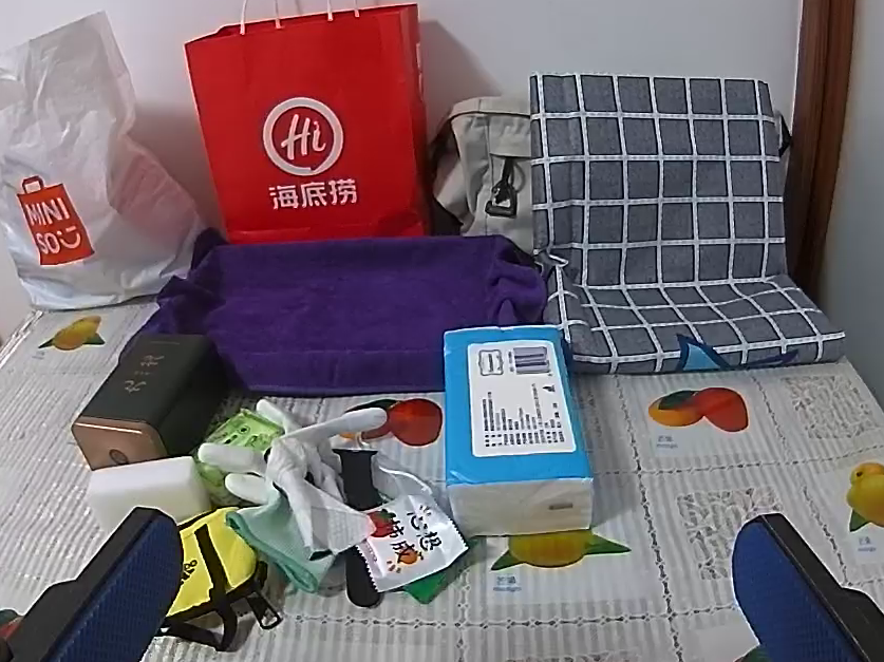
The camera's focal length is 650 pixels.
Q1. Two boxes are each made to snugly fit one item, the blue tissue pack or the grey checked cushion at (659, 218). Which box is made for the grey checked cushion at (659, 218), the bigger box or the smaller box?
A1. the bigger box

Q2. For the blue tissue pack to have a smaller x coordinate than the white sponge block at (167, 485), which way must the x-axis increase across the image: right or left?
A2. left

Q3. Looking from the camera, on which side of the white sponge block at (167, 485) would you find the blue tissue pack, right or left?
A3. right

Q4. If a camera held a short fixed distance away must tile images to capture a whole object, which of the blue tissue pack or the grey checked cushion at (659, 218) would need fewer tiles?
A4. the blue tissue pack

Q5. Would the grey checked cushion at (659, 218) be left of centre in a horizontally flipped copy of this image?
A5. yes

